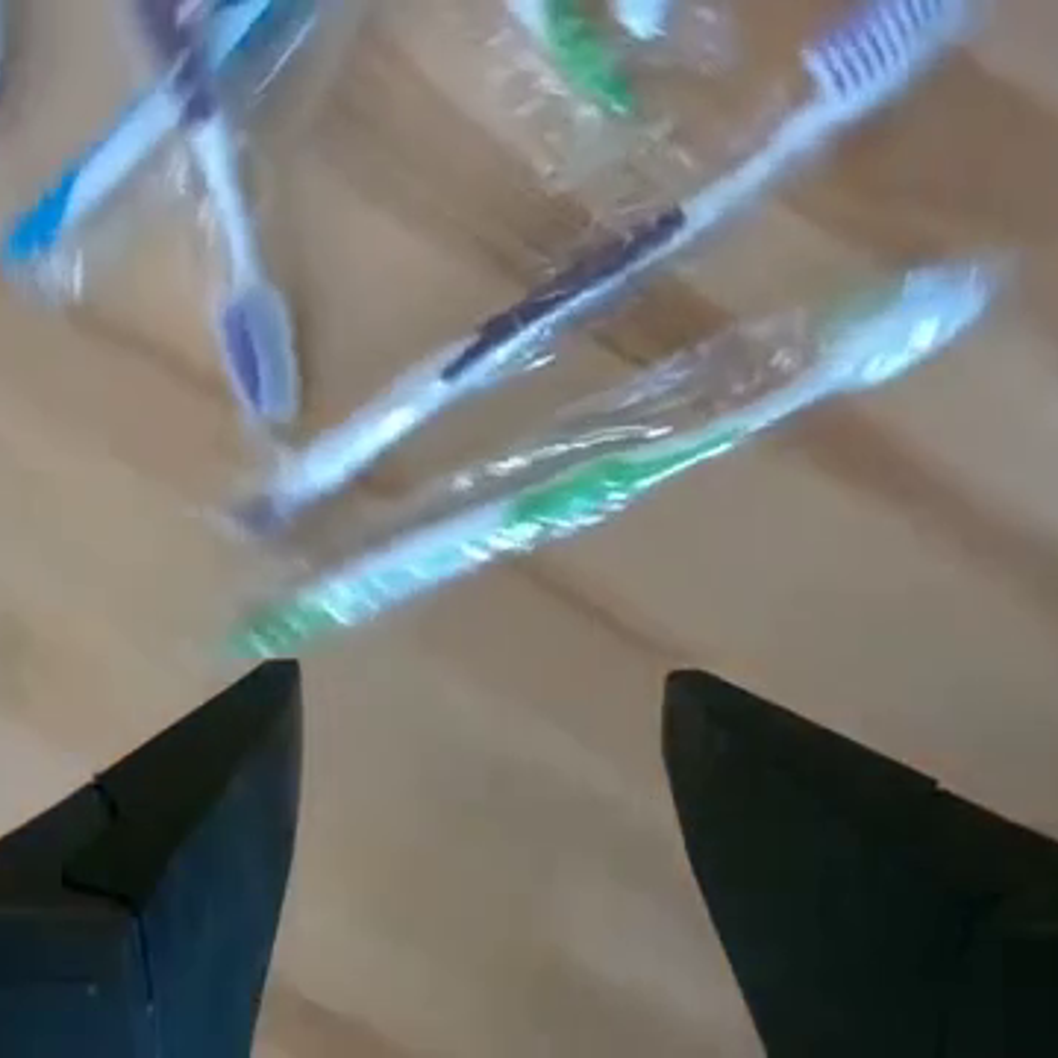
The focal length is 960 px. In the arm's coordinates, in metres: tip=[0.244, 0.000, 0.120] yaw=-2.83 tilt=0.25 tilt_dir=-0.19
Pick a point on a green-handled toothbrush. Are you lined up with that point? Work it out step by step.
Green-handled toothbrush: pixel (609, 483)
Where the gripper would land: (554, 504)
Offset right in the image ≈ 0.012 m
Offset up in the image ≈ 0.006 m
Image right, in the arm's axes = (cos(yaw), sin(yaw)) = (cos(-2.83), sin(-2.83)) = (-0.952, -0.307)
Image up, in the arm's axes = (-sin(yaw), cos(yaw)) = (0.307, -0.952)
Move = offset right * image right + offset up * image up = 0.012 * (-0.952, -0.307) + 0.006 * (0.307, -0.952) = (-0.010, -0.009) m
New position = tip + move = (0.244, 0.000) + (-0.010, -0.009) = (0.234, -0.009) m
Length of the move = sqrt((-0.010)^2 + (-0.009)^2) = 0.013 m
Lined up (within 0.02 m)? 0.013 < 0.02, so yes
